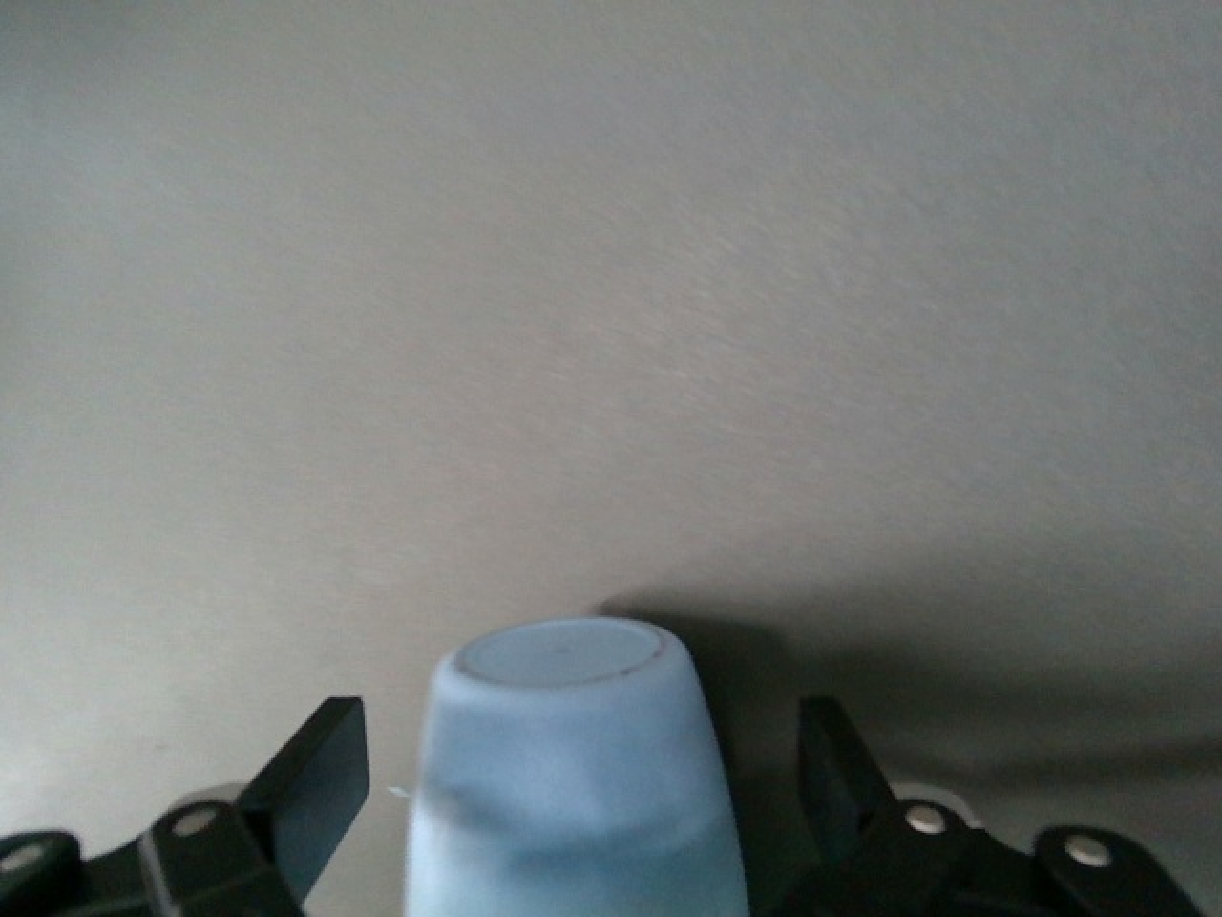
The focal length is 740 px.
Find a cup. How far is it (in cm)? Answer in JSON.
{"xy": [569, 797], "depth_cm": 13.0}
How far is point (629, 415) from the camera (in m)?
0.169
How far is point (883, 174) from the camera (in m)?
0.130
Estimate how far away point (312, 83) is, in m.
0.204
